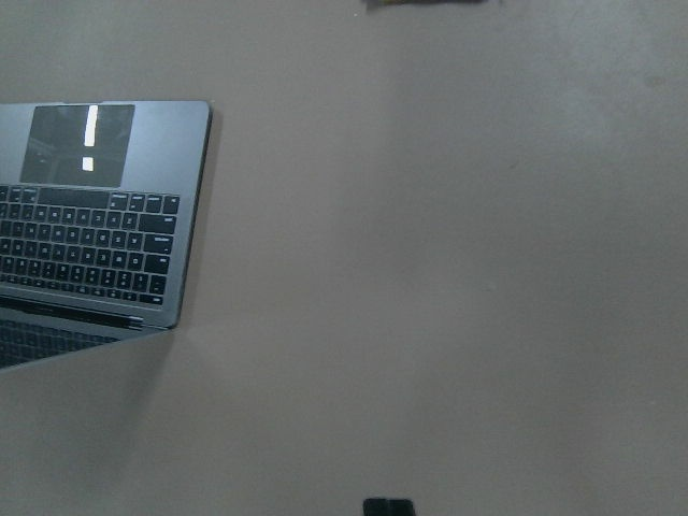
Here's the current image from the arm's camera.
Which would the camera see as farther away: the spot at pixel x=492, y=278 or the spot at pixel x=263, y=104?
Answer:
The spot at pixel x=263, y=104 is the more distant one.
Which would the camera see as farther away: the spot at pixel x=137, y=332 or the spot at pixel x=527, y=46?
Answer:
The spot at pixel x=137, y=332 is the more distant one.
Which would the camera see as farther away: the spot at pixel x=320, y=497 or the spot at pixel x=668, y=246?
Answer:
The spot at pixel x=320, y=497 is the more distant one.
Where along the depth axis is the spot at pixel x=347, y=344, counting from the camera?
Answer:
I'd estimate 39.8 cm.
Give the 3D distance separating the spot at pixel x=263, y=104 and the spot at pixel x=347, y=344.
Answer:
Somewhere around 22.9 cm.
